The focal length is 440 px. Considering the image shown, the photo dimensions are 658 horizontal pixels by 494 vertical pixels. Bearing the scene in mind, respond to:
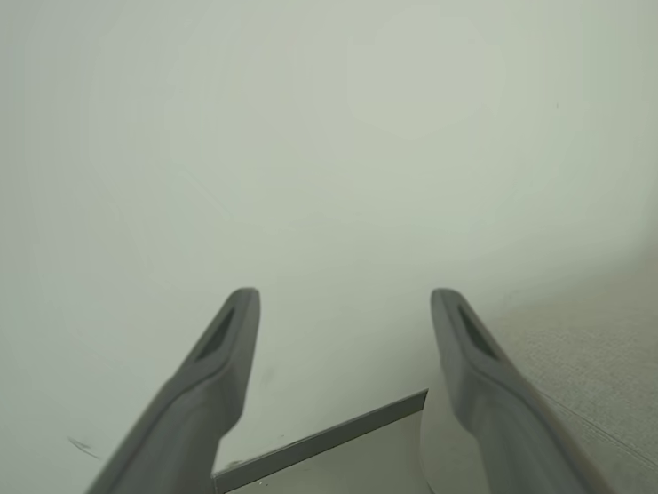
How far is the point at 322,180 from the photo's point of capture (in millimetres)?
677

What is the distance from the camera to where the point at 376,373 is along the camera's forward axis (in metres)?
0.846

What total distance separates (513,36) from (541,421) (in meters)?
0.833

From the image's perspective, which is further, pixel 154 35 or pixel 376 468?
pixel 376 468

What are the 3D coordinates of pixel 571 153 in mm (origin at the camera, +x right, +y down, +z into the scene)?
(523, -202, 908)

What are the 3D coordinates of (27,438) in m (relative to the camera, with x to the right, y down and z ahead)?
(-0.407, 0.258, 0.578)

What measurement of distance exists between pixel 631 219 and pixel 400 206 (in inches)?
30.08

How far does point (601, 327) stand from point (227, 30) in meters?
0.598

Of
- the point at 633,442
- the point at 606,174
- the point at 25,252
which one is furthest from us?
the point at 606,174

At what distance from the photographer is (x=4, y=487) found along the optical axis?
1.901 ft

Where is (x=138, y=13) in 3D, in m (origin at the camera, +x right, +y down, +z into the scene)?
(-0.217, -0.267, 0.516)

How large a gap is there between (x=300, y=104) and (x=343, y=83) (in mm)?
74

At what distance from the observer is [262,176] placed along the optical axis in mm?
633

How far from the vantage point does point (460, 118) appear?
2.470ft

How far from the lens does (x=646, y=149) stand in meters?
1.022

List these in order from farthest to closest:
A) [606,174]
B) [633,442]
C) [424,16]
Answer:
1. [606,174]
2. [424,16]
3. [633,442]

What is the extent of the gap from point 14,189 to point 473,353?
0.584m

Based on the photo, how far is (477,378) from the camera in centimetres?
7.1

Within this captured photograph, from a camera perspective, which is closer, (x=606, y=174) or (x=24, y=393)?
(x=24, y=393)

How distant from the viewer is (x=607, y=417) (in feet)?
1.288

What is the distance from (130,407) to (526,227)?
0.828m

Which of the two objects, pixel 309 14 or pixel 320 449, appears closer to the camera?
pixel 309 14

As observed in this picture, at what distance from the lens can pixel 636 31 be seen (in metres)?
0.862
